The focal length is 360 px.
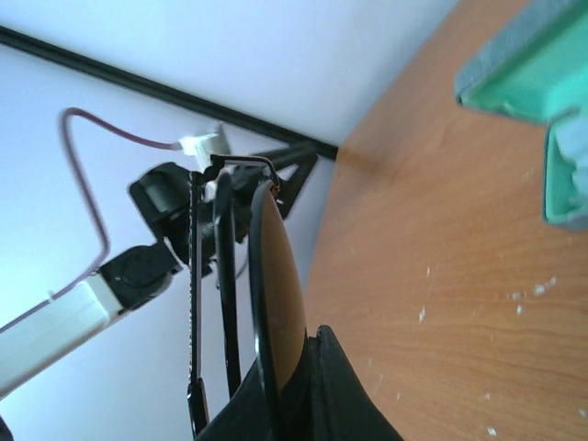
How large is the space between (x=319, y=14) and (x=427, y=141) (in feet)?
0.900

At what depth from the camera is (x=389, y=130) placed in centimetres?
53.8

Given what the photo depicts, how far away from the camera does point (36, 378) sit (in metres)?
0.639

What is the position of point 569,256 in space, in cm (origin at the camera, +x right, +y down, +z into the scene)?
(14.8, 2.0, 19.1)

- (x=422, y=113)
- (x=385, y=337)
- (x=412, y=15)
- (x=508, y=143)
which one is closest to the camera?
(x=508, y=143)

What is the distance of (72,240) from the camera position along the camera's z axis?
707 millimetres

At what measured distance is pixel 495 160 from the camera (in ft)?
0.903

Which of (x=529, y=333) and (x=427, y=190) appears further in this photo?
(x=427, y=190)

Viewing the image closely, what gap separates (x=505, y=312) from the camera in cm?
22.0

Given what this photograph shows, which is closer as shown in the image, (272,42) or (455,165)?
(455,165)

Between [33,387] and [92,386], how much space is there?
96 millimetres

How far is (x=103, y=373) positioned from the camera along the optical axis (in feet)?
2.177

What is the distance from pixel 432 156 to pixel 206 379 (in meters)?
0.587

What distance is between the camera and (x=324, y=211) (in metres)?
0.765

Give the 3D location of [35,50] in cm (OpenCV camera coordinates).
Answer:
(-54.5, -35.4, 75.0)

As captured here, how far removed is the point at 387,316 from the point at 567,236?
196 mm

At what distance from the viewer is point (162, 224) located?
1.385 ft

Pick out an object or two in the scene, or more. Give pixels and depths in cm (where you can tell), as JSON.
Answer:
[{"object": "sunglasses", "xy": [273, 285]}, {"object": "case", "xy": [510, 79], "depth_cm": 17.3}]
